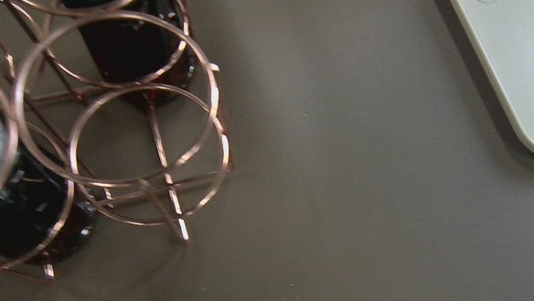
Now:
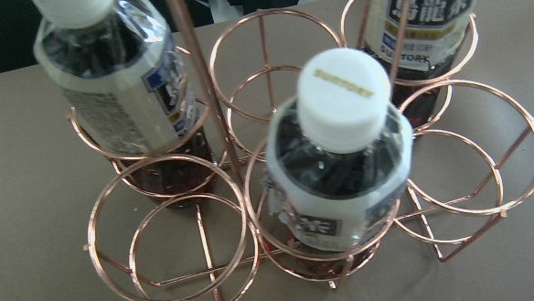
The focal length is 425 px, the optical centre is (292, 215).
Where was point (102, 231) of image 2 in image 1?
out of view
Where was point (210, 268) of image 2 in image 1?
out of view
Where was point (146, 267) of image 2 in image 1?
out of view
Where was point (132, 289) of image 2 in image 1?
out of view
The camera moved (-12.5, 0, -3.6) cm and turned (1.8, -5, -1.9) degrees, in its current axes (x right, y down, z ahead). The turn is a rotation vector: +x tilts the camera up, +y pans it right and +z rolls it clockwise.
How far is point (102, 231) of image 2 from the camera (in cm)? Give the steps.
In image 1: out of view, so can't triangulate
Estimated depth ≈ 35.5 cm
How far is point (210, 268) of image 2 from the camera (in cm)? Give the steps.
In image 1: out of view, so can't triangulate
Estimated depth ≈ 33.9 cm
